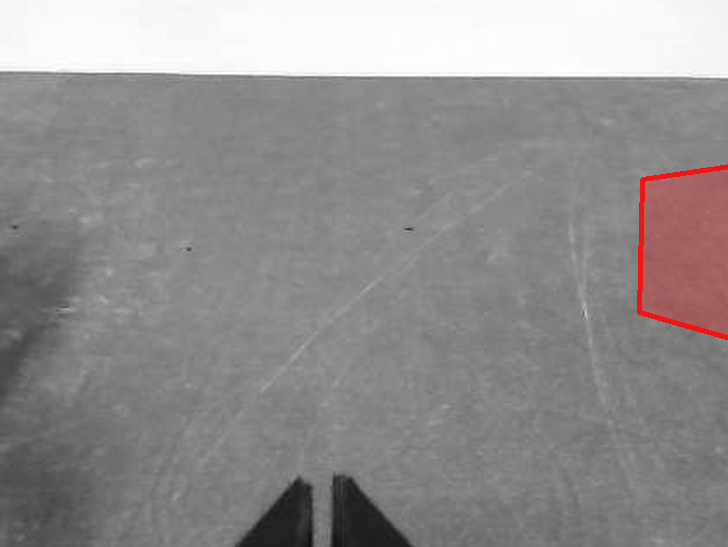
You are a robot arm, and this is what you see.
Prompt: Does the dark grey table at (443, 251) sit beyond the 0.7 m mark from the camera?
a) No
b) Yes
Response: a) No

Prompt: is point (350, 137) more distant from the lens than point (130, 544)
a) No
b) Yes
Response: b) Yes

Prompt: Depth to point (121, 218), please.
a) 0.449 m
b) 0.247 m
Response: a) 0.449 m

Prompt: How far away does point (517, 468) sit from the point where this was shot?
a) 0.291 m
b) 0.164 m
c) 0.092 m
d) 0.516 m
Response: a) 0.291 m

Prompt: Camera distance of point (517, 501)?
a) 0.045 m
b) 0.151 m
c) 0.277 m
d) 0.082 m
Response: c) 0.277 m

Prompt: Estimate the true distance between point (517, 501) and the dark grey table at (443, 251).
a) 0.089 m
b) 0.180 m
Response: b) 0.180 m

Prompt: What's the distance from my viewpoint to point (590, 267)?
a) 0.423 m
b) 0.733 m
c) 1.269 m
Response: a) 0.423 m

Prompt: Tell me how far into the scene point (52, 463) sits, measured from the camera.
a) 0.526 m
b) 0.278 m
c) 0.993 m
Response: b) 0.278 m

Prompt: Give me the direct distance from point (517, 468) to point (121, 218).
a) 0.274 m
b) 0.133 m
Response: a) 0.274 m

